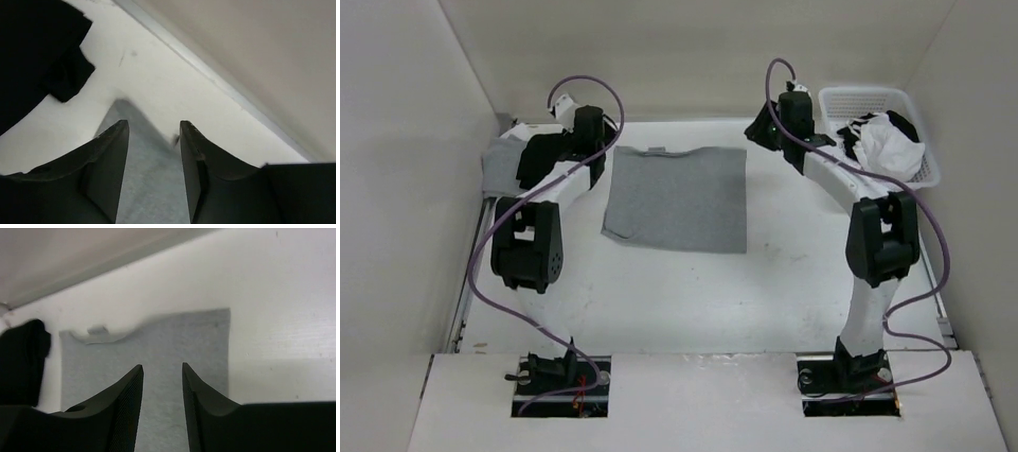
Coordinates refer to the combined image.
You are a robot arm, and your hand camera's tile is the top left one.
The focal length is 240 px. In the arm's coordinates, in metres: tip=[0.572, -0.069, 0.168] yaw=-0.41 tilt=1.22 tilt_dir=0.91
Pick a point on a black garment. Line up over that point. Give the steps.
Black garment: at (12, 41)
Going straight down, the gripper lands at: (85, 142)
Error right in the image ~ -0.084 m
Error up in the image ~ 0.082 m
Image right, in the arm's axes = (cos(yaw), sin(yaw)) = (cos(-0.41), sin(-0.41)) = (0.917, -0.399)
Image up, in the arm's axes = (-sin(yaw), cos(yaw)) = (0.399, 0.917)
Move = error right * image right + error up * image up = -0.084 * (0.917, -0.399) + 0.082 * (0.399, 0.917) = (-0.044, 0.109) m
Goal = tip + move = (0.572, -0.069) + (-0.044, 0.109) = (0.528, 0.040) m
Distance to move = sqrt((-0.044)**2 + 0.109**2) = 0.118 m
Lined up to begin with (within 0.02 m)? 0.118 >= 0.02, so no
